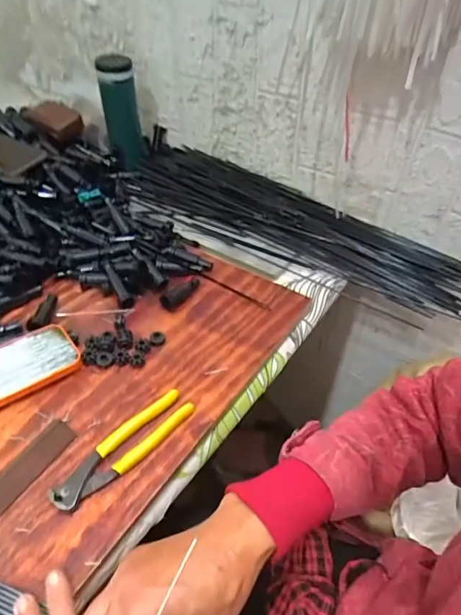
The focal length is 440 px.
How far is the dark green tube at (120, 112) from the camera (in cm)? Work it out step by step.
Edges: (111, 53), (132, 170)
True span across the line of sight ≈ 20.3 cm
Apparent span = sqrt((132 - 111)^2 + (170 - 53)^2) = 119 px
Distance = focal length * true span / apparent span = 440 * 20.3 / 119 = 75.1 cm
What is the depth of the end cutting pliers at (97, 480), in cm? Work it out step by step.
Edges: (57, 509), (186, 402)
True span across the line of sight ≈ 17.1 cm
Apparent span = sqrt((186 - 57)^2 + (509 - 402)^2) = 168 px
Distance = focal length * true span / apparent span = 440 * 17.1 / 168 = 44.8 cm
